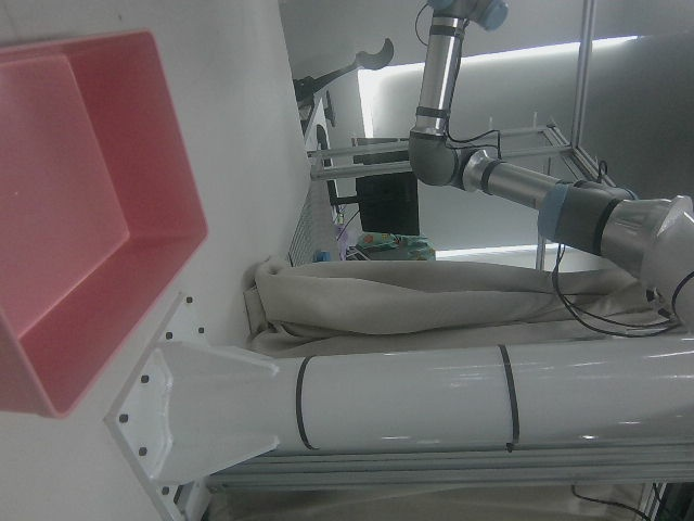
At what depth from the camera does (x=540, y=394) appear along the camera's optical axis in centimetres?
59.2

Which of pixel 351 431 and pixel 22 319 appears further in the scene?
pixel 351 431

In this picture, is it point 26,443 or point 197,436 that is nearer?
point 26,443

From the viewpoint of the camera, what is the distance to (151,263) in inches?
22.15

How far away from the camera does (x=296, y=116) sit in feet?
5.438

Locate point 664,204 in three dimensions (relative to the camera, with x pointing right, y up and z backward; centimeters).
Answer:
(53.4, 9.1, -84.9)

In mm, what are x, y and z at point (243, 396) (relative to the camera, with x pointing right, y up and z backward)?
(-137, -179, -648)

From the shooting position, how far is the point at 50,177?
0.498 meters

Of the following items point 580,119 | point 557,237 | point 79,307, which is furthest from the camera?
point 580,119

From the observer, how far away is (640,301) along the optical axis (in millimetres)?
973

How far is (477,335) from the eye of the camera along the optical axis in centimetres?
101.5

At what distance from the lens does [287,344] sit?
3.375ft

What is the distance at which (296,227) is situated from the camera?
5.034ft

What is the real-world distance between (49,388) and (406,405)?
1.268 feet

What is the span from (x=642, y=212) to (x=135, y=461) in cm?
86.2

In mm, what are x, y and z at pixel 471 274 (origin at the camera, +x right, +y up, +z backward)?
(262, -34, -1075)

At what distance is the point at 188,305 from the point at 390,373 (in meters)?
0.325

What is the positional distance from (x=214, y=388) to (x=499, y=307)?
616 mm

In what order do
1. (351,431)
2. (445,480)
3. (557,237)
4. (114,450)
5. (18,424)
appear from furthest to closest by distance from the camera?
(557,237) > (445,480) > (351,431) > (114,450) > (18,424)

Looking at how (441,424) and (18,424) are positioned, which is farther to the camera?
(441,424)

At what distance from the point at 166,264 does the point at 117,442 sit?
0.700 ft

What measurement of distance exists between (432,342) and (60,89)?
0.760 metres

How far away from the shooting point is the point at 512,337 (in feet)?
3.281
